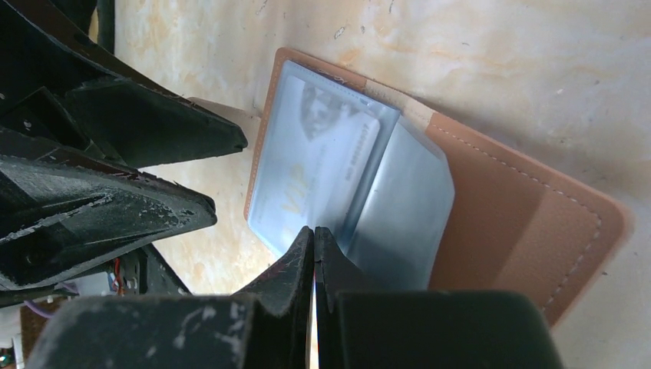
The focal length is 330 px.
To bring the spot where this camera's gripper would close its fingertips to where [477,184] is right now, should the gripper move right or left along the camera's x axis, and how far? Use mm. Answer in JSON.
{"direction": "right", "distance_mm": 54}

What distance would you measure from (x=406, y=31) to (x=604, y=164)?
3.05 inches

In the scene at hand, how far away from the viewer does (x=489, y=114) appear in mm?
107

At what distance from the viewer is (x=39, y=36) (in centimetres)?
13.3

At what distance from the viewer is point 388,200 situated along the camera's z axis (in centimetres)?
12.9

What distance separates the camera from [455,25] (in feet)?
0.365

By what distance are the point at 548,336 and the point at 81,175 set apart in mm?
128

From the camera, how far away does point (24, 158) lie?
101 millimetres

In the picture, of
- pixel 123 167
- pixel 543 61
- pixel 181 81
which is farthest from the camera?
pixel 181 81

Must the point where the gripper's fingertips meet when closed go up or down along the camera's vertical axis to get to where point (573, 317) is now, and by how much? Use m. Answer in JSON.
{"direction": "down", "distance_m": 0.018}

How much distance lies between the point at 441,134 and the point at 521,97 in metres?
0.026

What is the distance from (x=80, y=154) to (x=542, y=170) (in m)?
0.146

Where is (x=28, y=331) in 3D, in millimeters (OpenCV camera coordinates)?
(-580, 282, 640)

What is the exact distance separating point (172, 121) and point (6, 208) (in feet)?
0.225

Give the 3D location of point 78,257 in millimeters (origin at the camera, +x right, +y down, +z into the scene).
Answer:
(-98, 28, 130)

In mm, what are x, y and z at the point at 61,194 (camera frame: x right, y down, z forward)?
(-91, 3, 113)

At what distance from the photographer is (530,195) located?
0.098 metres

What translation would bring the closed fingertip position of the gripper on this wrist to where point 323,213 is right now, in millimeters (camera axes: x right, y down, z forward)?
(3, -8, 2)

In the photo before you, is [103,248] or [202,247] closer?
[103,248]

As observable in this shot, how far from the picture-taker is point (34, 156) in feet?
0.337

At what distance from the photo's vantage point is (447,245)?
0.119 m

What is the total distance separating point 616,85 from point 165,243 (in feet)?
1.123

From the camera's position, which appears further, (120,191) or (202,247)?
(202,247)

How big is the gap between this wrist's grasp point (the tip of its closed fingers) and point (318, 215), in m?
0.009

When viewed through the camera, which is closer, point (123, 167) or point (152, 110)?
point (123, 167)

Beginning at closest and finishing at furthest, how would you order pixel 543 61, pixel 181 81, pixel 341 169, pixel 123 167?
pixel 543 61
pixel 123 167
pixel 341 169
pixel 181 81

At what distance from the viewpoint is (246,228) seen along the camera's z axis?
217 mm
